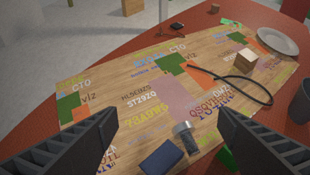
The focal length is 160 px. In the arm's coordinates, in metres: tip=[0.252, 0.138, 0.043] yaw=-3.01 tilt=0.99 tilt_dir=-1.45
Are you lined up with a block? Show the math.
Block: pixel (161, 160)
Spot straight below the gripper: (166, 160)
Gap right in the picture ~ -0.007 m
Gap up in the picture ~ -0.001 m
Picture right, in the arm's axes = (cos(yaw), sin(yaw)) = (cos(-3.01), sin(-3.01)) = (-0.991, -0.131)
Picture up, in the arm's axes = (-sin(yaw), cos(yaw)) = (0.131, -0.991)
Move = gap right * picture right + gap up * picture up = -0.007 * (-0.991, -0.131) + (-0.001) * (0.131, -0.991) = (0.007, 0.002) m
New position = tip + move = (0.252, 0.138) + (0.007, 0.002) = (0.259, 0.140) m
Length of the move = sqrt(0.007**2 + 0.002**2) = 0.007 m
Lined up (within 0.02 m)? 0.007 < 0.02, so yes
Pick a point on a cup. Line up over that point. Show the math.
Cup: pixel (304, 105)
Spot straight below the gripper: (166, 160)
Gap right in the picture ~ 0.273 m
Gap up in the picture ~ 0.061 m
Picture right, in the arm's axes = (cos(yaw), sin(yaw)) = (cos(-3.01), sin(-3.01)) = (-0.991, -0.131)
Picture up, in the arm's axes = (-sin(yaw), cos(yaw)) = (0.131, -0.991)
Move = gap right * picture right + gap up * picture up = 0.273 * (-0.991, -0.131) + 0.061 * (0.131, -0.991) = (-0.263, -0.096) m
New position = tip + move = (0.252, 0.138) + (-0.263, -0.096) = (-0.011, 0.042) m
Length of the move = sqrt((-0.263)**2 + (-0.096)**2) = 0.280 m
Lined up already (within 0.02 m)? 0.280 >= 0.02, so no
